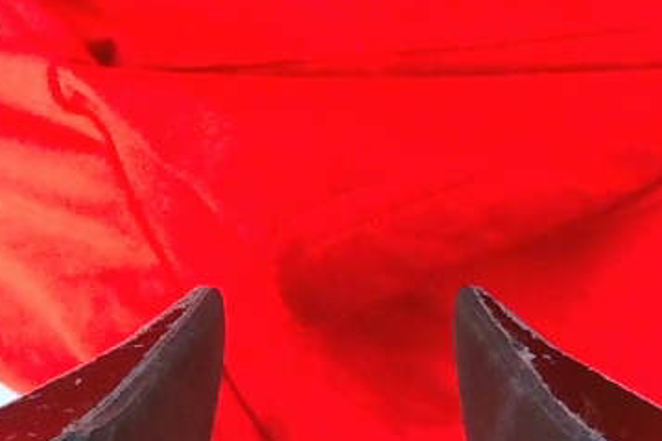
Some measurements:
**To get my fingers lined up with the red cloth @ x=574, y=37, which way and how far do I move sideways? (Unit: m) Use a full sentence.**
The left/right gap between the gripper fingers and the red cloth @ x=574, y=37 measures 0.049 metres to the right.

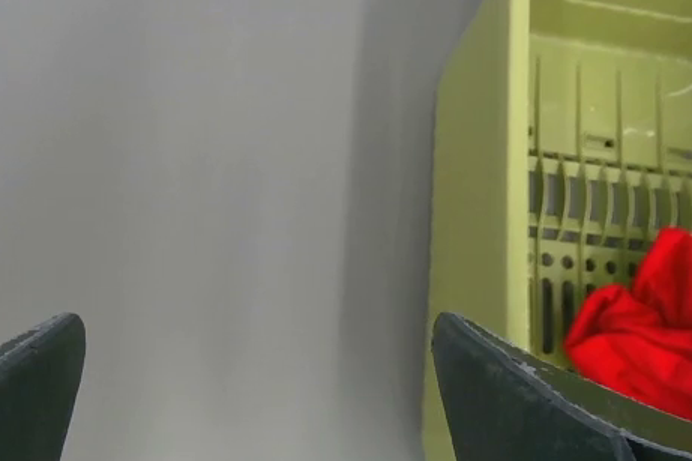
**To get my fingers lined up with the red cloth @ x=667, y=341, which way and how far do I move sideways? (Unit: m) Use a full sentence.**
The left/right gap between the gripper fingers and the red cloth @ x=667, y=341 measures 0.222 metres to the right.

